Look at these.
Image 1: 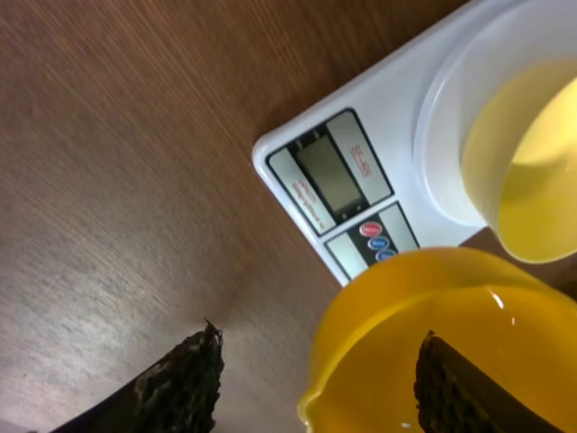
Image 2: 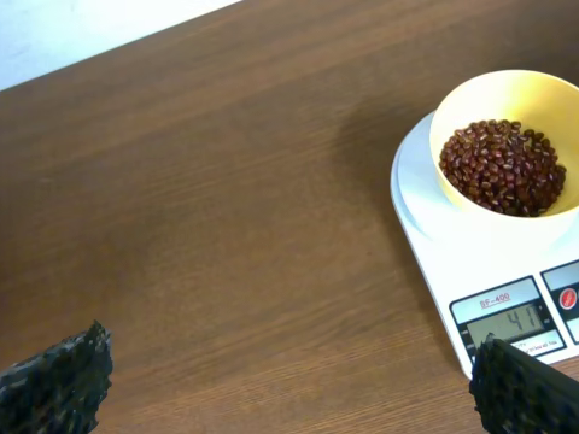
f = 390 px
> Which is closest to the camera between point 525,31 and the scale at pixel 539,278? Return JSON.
{"value": "scale at pixel 539,278"}
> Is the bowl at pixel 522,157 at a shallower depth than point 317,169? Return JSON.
{"value": true}
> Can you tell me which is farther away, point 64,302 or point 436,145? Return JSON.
{"value": "point 64,302"}
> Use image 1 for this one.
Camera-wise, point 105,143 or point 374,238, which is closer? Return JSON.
{"value": "point 105,143"}
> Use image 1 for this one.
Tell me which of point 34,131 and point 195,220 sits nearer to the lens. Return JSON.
{"value": "point 34,131"}
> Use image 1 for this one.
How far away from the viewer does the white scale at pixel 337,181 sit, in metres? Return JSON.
{"value_m": 0.230}
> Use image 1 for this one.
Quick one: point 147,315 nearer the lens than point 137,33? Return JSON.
{"value": false}
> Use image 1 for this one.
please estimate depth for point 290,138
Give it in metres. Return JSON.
{"value_m": 0.210}
